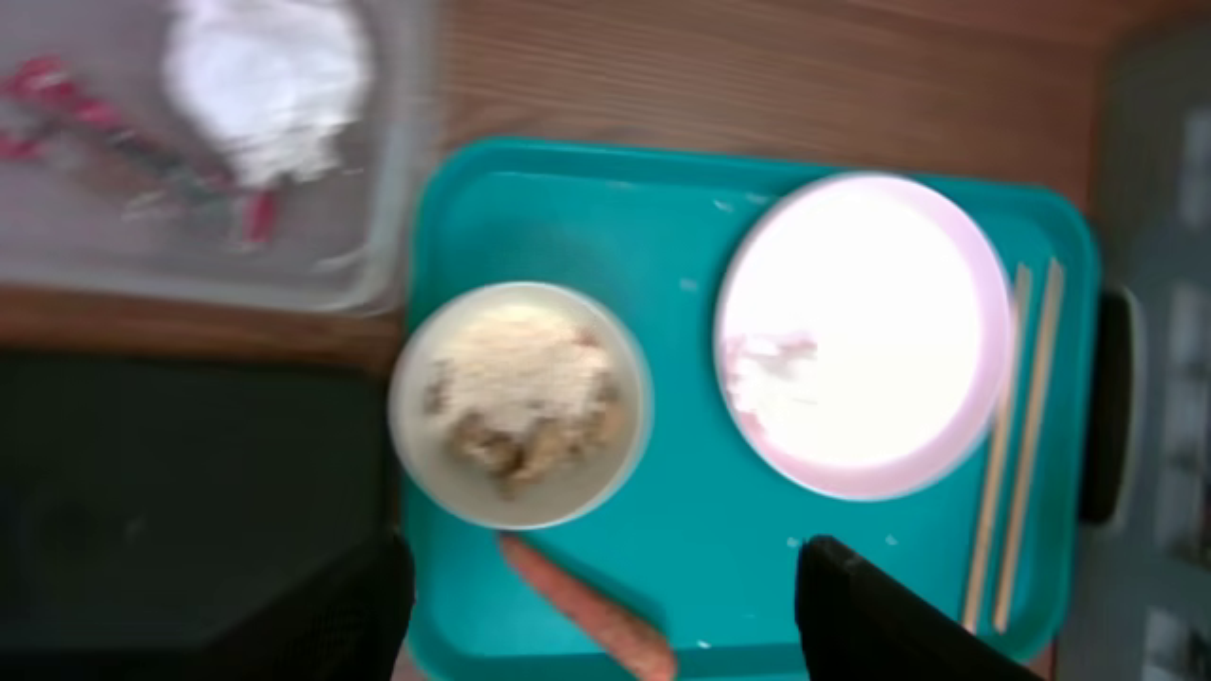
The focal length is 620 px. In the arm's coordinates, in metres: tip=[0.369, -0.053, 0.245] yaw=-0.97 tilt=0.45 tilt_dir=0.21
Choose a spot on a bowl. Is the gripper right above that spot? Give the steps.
Bowl: pixel (574, 490)
Going straight down, the gripper lands at: (527, 387)
Offset right in the image ≈ 0.024 m
Offset up in the image ≈ -0.052 m
Image right, in the arm's axes = (cos(yaw), sin(yaw)) = (cos(-0.97), sin(-0.97)) = (0.565, -0.825)
Image up, in the arm's axes = (-sin(yaw), cos(yaw)) = (0.825, 0.565)
Move = offset right · image right + offset up · image up = 0.024 · (0.565, -0.825) + (-0.052) · (0.825, 0.565) = (-0.029, -0.049) m
Goal = tip + move = (0.369, -0.053) + (-0.029, -0.049) = (0.340, -0.102) m
Length of the move = √((-0.029)² + (-0.049)²) = 0.057 m
Lined up (within 0.02 m)? 0.057 ≥ 0.02, so no
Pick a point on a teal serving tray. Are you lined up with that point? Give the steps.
Teal serving tray: pixel (612, 220)
Going straight down, the gripper lands at: (527, 387)
Offset right in the image ≈ 0.048 m
Offset up in the image ≈ 0.091 m
Image right, in the arm's axes = (cos(yaw), sin(yaw)) = (cos(-0.97), sin(-0.97)) = (0.565, -0.825)
Image up, in the arm's axes = (-sin(yaw), cos(yaw)) = (0.825, 0.565)
Move = offset right · image right + offset up · image up = 0.048 · (0.565, -0.825) + 0.091 · (0.825, 0.565) = (0.102, 0.012) m
Goal = tip + move = (0.369, -0.053) + (0.102, 0.012) = (0.471, -0.041) m
Length of the move = √(0.102² + 0.012²) = 0.103 m
Lined up (within 0.02 m)? 0.103 ≥ 0.02, so no
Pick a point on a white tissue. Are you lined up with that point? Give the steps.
White tissue: pixel (267, 59)
Going straight down, the gripper lands at: (527, 387)
Offset right in the image ≈ -0.117 m
Offset up in the image ≈ 0.150 m
Image right, in the arm's axes = (cos(yaw), sin(yaw)) = (cos(-0.97), sin(-0.97)) = (0.565, -0.825)
Image up, in the arm's axes = (-sin(yaw), cos(yaw)) = (0.825, 0.565)
Move = offset right · image right + offset up · image up = -0.117 · (0.565, -0.825) + 0.150 · (0.825, 0.565) = (0.058, 0.181) m
Goal = tip + move = (0.369, -0.053) + (0.058, 0.181) = (0.427, 0.128) m
Length of the move = √(0.058² + 0.181²) = 0.190 m
Lined up (within 0.02 m)? 0.190 ≥ 0.02, so no
